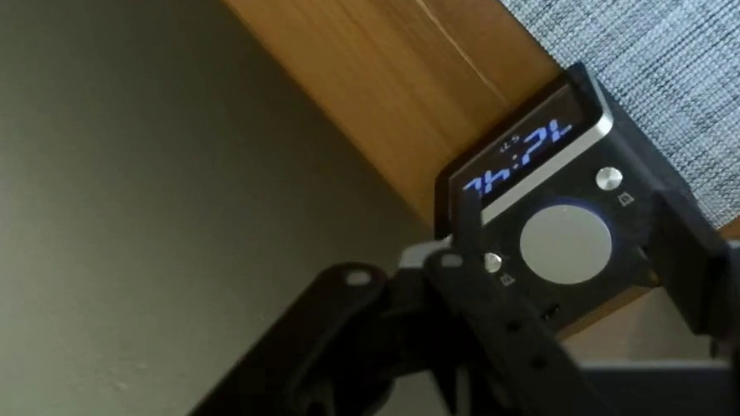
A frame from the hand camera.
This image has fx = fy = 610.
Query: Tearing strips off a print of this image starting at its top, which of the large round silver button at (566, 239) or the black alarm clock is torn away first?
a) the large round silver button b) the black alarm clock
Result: b
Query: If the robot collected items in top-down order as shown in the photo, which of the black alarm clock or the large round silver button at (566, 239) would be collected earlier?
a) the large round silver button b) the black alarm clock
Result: b
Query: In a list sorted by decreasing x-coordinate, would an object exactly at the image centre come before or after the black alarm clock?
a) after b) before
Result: a
